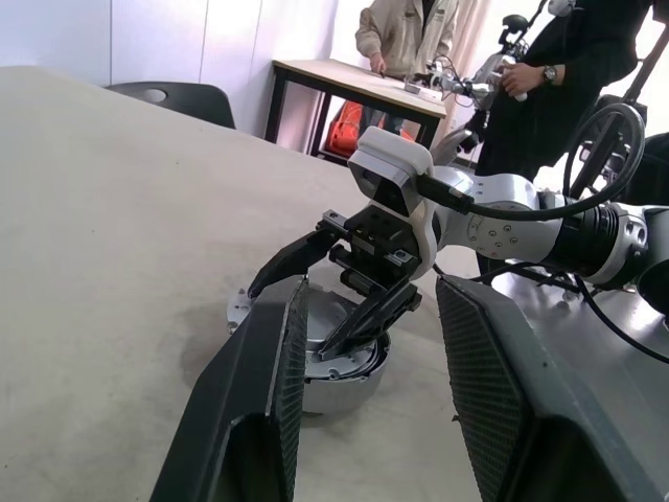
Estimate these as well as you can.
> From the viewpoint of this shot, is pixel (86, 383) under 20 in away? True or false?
true
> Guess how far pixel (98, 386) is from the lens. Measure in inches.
8 in
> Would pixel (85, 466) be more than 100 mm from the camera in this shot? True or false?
true
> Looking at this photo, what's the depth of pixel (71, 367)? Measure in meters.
0.22 m
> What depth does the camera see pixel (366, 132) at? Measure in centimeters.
23 cm
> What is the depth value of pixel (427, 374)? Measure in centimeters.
28 cm
